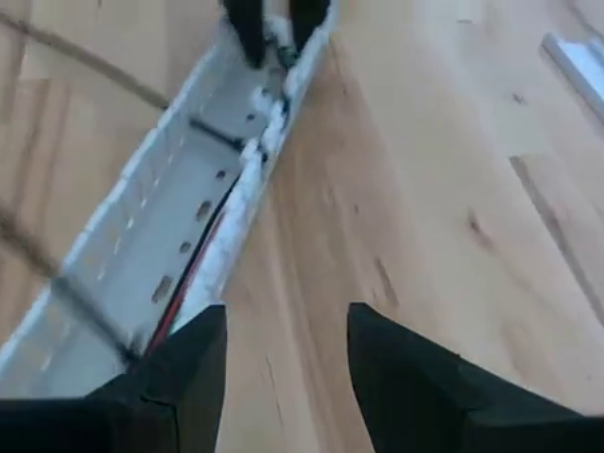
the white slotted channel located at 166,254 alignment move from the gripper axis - left: 4.9 cm, down: 2.5 cm
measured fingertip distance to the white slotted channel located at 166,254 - 11.5 cm
